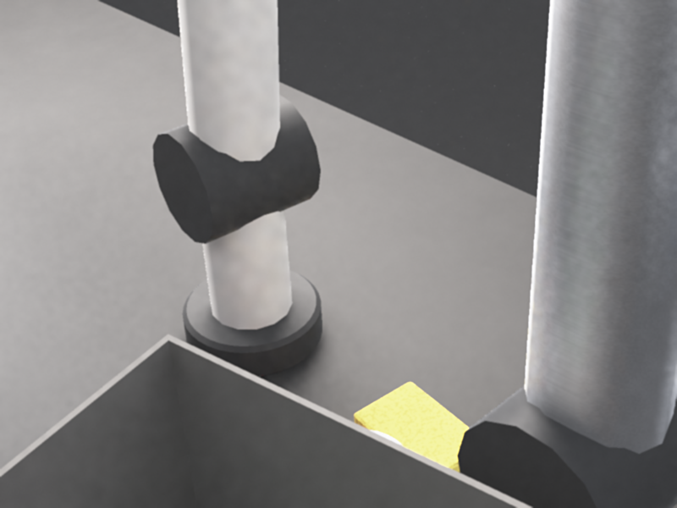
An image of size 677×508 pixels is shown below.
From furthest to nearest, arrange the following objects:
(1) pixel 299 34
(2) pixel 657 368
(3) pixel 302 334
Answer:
(1) pixel 299 34
(3) pixel 302 334
(2) pixel 657 368

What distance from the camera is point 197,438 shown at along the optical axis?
0.714m

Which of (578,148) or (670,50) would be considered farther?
(578,148)

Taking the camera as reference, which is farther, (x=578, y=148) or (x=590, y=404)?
(x=590, y=404)

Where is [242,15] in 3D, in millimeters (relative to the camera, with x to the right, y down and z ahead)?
(-67, -166, 787)

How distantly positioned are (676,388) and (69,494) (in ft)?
1.141

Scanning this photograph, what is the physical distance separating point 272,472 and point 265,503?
1.33 inches

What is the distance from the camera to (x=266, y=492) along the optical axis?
69.7cm

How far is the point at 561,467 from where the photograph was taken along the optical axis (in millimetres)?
609

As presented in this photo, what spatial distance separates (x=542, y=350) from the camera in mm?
610

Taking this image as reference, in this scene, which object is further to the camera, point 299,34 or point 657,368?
point 299,34

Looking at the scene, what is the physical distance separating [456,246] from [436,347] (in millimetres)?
152

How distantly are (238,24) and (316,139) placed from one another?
50.3 cm

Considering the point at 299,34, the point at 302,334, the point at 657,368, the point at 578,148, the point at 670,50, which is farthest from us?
the point at 299,34

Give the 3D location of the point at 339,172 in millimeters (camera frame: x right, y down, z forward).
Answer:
(1, -89, 1231)

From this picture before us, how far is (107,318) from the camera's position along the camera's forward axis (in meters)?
1.043

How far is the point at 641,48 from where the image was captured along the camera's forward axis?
0.480 metres

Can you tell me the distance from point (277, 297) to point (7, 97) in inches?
24.20

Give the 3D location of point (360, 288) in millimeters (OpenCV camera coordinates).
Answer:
(20, 32, 1064)

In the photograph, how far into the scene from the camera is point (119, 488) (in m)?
0.681

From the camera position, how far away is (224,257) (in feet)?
3.037

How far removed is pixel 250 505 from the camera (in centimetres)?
71.7

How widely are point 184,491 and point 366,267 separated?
398mm
